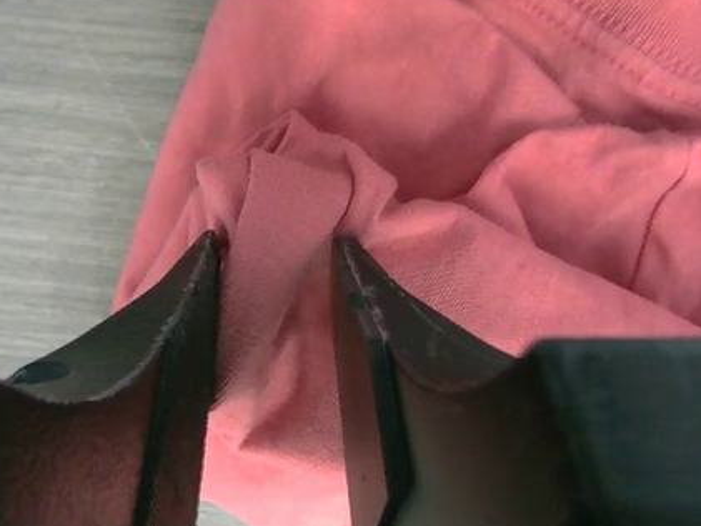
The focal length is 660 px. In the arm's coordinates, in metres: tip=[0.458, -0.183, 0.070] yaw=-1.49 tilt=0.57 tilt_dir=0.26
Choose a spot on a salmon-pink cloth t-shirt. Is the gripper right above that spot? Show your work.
Salmon-pink cloth t-shirt: pixel (565, 135)
Where the gripper would land: (279, 248)
Offset right in the picture: about 0.069 m
Offset up in the picture: about 0.022 m
Picture right, in the arm's axes = (cos(yaw), sin(yaw)) = (cos(-1.49), sin(-1.49)) = (0.081, -0.997)
Picture up, in the arm's axes = (-sin(yaw), cos(yaw)) = (0.997, 0.081)
Move = offset right * picture right + offset up * picture up = 0.069 * (0.081, -0.997) + 0.022 * (0.997, 0.081) = (0.028, -0.067) m
Goal = tip + move = (0.458, -0.183) + (0.028, -0.067) = (0.486, -0.250) m
Length of the move = sqrt(0.028^2 + (-0.067)^2) = 0.073 m
Lined up (within 0.02 m)? 0.073 >= 0.02, so no
